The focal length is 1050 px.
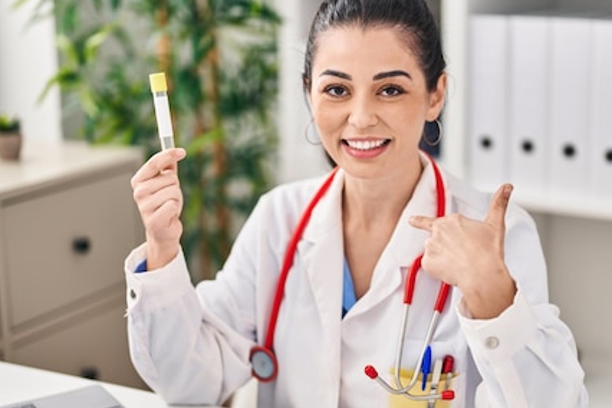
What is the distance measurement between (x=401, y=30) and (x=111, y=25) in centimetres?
126

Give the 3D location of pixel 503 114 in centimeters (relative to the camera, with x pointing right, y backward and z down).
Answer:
(40, -215, -18)

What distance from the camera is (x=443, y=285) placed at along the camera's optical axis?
4.91 ft

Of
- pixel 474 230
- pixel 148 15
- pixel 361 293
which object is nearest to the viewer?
pixel 474 230

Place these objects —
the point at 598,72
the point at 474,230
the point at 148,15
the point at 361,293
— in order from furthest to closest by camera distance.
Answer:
1. the point at 148,15
2. the point at 598,72
3. the point at 361,293
4. the point at 474,230

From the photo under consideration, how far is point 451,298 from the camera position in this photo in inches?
59.7

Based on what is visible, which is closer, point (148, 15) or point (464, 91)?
point (464, 91)

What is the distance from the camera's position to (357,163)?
59.7 inches

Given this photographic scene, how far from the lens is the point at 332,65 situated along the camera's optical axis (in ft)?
4.92

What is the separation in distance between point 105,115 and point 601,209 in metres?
1.28

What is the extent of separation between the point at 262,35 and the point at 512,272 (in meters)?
1.35

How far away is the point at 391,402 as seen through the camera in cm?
151

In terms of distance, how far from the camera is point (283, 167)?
7.94 ft

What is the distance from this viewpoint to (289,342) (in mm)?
1623

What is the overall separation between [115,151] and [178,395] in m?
1.02

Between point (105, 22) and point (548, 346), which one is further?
point (105, 22)

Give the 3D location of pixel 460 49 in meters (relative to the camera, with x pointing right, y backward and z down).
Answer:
(0.31, -2.14, -0.31)

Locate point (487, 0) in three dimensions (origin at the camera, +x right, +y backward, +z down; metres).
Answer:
(0.38, -2.19, -0.42)

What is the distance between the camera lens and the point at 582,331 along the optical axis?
2.42m

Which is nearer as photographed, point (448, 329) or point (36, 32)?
point (448, 329)

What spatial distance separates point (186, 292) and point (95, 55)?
1240 millimetres

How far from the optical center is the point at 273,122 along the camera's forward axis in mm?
2940

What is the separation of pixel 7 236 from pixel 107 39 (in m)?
0.91
